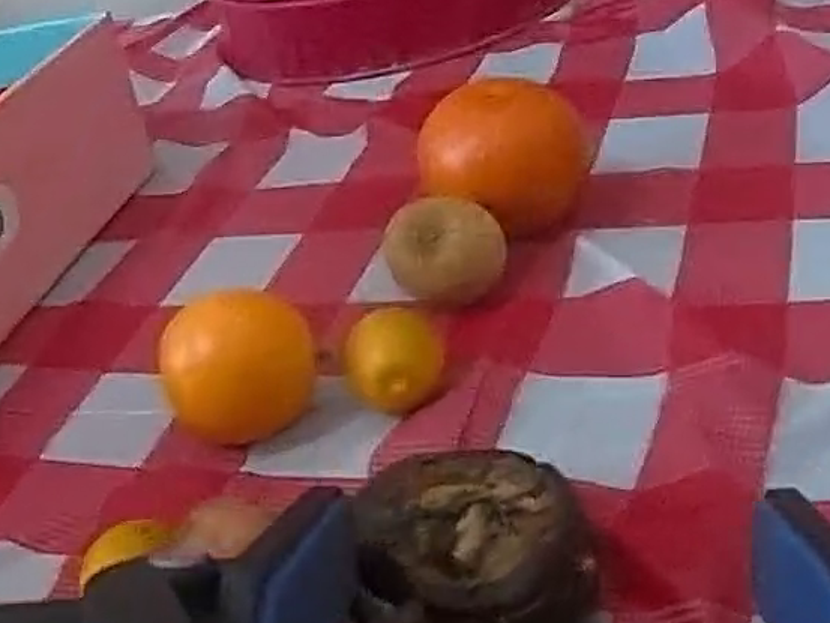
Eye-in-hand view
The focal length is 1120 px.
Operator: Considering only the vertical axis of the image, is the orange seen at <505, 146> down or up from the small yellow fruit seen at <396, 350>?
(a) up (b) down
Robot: (a) up
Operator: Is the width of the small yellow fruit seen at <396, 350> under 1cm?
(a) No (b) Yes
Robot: (a) No
